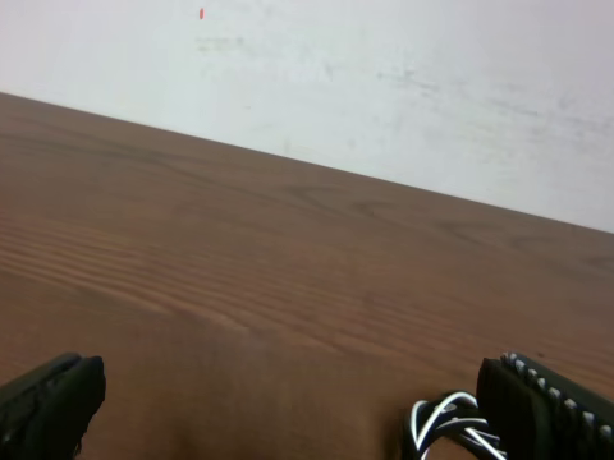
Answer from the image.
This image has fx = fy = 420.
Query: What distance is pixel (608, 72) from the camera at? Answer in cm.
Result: 51.0 centimeters
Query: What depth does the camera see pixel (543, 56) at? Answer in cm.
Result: 50.8 centimeters
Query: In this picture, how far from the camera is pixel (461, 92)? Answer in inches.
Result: 21.1 inches
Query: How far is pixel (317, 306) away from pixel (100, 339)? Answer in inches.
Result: 6.8 inches
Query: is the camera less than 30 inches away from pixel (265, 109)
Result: yes
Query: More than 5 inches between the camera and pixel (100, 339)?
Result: yes
